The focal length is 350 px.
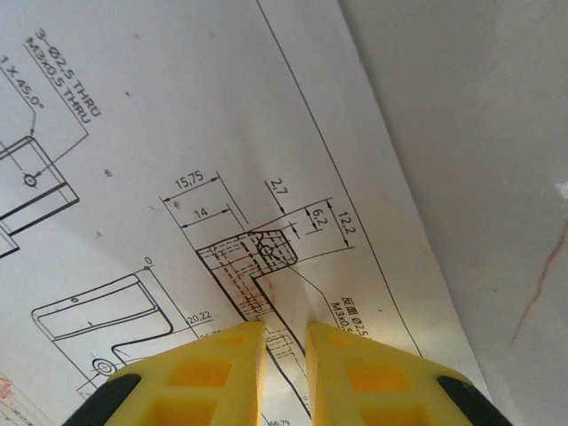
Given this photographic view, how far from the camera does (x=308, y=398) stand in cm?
10.2

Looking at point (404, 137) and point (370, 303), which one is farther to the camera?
point (370, 303)

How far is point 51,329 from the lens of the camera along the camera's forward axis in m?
0.106

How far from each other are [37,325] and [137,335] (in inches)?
1.35

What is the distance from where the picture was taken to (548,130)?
0.053 meters

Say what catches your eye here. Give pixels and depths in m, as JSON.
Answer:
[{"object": "white printed paper sheets", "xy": [178, 133], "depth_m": 0.070}]

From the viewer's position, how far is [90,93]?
69 mm

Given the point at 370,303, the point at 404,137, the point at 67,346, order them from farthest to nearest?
the point at 67,346
the point at 370,303
the point at 404,137

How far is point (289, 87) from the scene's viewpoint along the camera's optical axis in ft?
0.200

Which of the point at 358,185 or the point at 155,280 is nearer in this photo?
the point at 358,185

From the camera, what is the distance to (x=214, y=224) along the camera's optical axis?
0.253 ft

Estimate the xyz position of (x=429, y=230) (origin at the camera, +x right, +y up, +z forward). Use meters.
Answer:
(0.029, -0.003, 0.068)

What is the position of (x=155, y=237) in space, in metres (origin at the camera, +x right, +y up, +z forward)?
(-0.030, -0.006, 0.081)

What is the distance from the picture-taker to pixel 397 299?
0.078 meters

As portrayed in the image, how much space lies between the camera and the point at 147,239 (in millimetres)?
82

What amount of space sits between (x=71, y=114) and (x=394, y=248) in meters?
0.072

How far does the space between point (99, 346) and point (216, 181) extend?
7.1 cm
